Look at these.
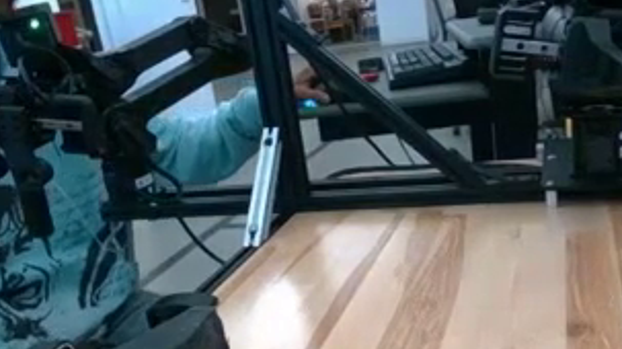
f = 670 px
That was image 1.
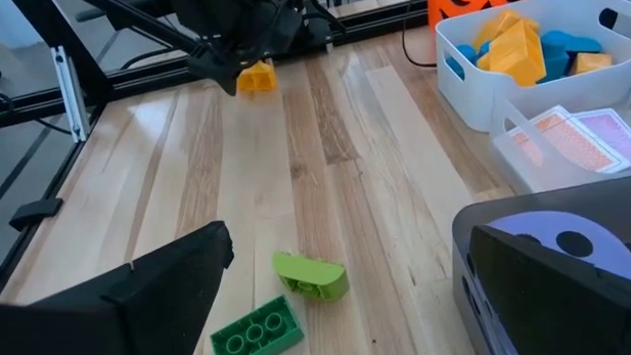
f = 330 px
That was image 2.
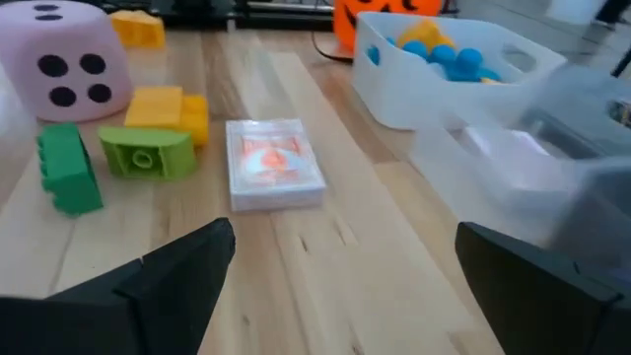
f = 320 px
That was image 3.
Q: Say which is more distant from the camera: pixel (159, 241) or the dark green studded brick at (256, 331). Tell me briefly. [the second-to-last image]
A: Probably pixel (159, 241).
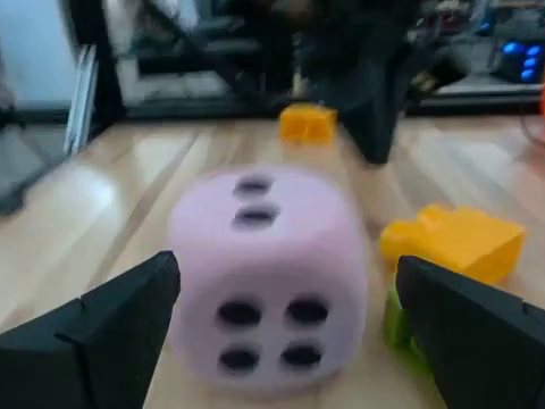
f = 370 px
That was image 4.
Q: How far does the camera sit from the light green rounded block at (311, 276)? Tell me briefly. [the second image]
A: Its depth is about 26.3 centimeters.
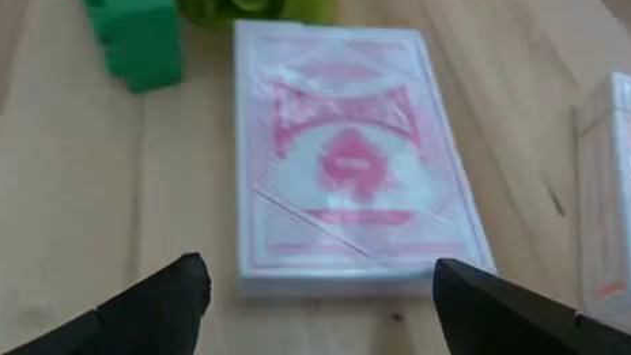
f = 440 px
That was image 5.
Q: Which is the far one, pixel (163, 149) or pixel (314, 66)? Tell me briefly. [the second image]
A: My answer is pixel (314, 66).
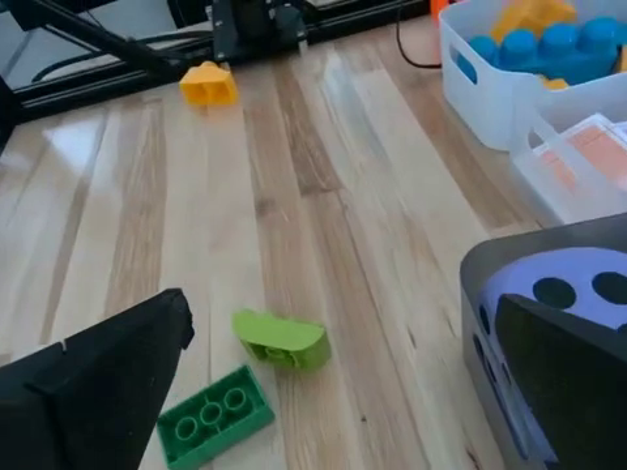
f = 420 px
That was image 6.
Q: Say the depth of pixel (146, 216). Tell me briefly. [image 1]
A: Close to 90.0 centimeters.
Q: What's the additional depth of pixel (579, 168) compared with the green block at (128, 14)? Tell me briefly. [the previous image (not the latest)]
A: Just about 4.2 centimeters.
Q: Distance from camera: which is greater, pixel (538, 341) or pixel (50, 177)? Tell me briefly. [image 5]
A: Probably pixel (50, 177).
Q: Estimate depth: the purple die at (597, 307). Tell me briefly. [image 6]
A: 18.7 centimeters.
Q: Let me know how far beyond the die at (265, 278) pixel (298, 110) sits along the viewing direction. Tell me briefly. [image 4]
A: 33.8 centimeters, approximately.
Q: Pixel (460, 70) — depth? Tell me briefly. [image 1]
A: About 116.3 centimeters from the camera.
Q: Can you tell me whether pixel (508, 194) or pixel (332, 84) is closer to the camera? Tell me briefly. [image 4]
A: Closer: pixel (332, 84)
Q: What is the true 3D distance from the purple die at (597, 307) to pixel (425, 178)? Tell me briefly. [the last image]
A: They're about 20.8 centimeters apart.
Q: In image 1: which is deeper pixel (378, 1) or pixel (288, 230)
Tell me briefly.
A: I think pixel (378, 1).
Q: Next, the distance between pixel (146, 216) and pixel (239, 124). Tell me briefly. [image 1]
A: 17.7 centimeters
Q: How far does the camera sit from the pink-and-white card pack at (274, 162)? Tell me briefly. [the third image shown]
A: Looks like 24.1 centimeters.
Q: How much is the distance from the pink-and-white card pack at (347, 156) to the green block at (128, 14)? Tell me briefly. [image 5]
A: Straight line: 7.5 centimeters.
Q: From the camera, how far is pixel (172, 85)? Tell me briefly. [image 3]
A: 35.2 centimeters, roughly.
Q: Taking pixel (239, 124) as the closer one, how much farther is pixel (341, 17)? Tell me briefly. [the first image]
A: Estimated 352.8 centimeters.
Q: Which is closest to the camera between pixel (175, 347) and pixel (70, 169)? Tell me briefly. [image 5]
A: Looks like pixel (175, 347).
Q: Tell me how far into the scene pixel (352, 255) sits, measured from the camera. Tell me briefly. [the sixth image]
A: Roughly 33.5 centimeters from the viewpoint.
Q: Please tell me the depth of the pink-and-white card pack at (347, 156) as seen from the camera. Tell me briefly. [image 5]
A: Estimated at 12.7 centimeters.
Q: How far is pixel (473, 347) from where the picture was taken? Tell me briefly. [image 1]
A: Looks like 45.7 centimeters.
